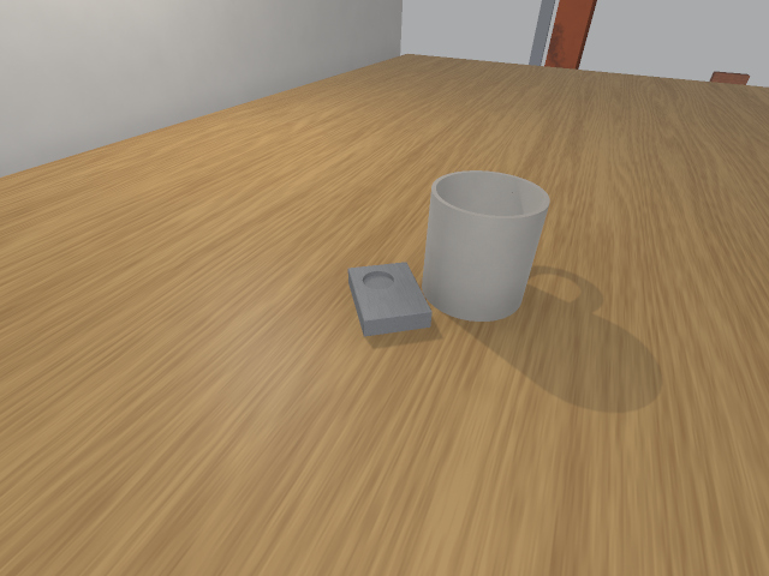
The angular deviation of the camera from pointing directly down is 54 deg.
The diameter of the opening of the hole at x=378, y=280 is 0.9 inches.
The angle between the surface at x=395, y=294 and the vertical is 90 deg.
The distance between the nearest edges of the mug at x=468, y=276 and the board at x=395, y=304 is 0.3 inches.
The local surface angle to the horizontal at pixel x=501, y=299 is 90 deg.
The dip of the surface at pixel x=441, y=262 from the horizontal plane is 90 deg.
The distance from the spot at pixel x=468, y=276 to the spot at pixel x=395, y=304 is 2.0 inches.
